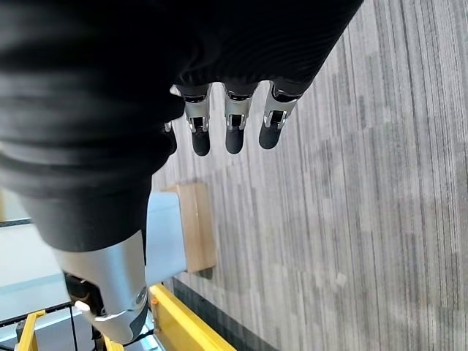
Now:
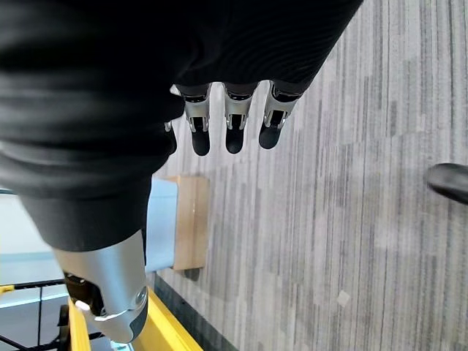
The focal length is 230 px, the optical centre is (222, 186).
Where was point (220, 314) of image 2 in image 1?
[237, 306]
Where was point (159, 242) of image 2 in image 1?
[170, 249]
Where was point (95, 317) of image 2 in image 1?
on the gripper
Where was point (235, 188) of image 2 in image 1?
[232, 189]
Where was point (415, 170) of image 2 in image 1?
[387, 158]
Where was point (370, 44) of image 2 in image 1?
hidden
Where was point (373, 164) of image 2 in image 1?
[350, 156]
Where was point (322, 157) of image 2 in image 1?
[304, 154]
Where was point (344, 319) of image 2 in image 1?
[345, 298]
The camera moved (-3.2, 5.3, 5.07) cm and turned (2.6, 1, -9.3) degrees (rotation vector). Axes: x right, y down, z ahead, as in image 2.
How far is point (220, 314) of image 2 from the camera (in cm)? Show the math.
Match in image 1: (237, 306)
Lens distortion: small
Corrected for the turn = (237, 306) rotated by (-2.6, -1, 9.3) degrees = (212, 320)
Shift in x = 212 - 220 = -8 px, too small to triangulate
Depth ~ 92.7 cm
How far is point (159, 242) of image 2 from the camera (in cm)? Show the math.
Match in image 1: (170, 249)
Lens distortion: small
Corrected for the turn = (170, 249) rotated by (-2.6, -1, 9.3) degrees = (155, 251)
Shift in y = 251 - 242 = 9 px, too small to triangulate
Depth ~ 93.1 cm
